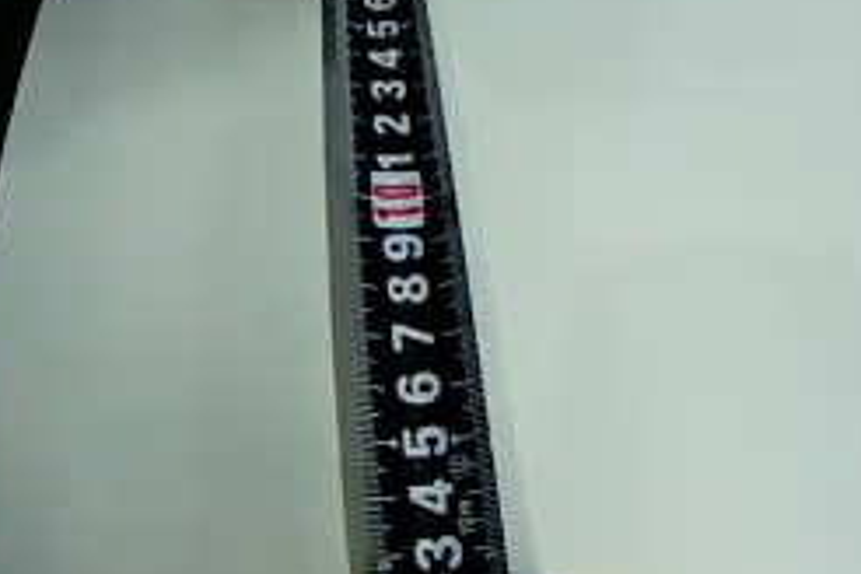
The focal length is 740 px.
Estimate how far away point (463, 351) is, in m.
0.140
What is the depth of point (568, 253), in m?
0.160
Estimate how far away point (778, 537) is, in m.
0.131
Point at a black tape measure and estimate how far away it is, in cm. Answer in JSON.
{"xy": [418, 463], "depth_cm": 12.9}
